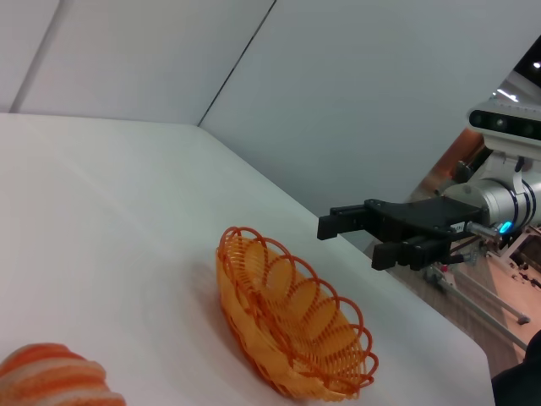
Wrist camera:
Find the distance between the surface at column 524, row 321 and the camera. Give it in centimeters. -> 392.0 centimeters
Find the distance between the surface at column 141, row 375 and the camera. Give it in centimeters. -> 32.6 centimeters
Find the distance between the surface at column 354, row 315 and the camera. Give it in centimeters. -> 59.4 centimeters
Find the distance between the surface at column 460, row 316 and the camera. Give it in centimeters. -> 337.0 centimeters
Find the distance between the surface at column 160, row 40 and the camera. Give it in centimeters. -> 64.5 centimeters
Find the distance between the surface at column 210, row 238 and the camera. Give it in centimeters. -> 54.9 centimeters
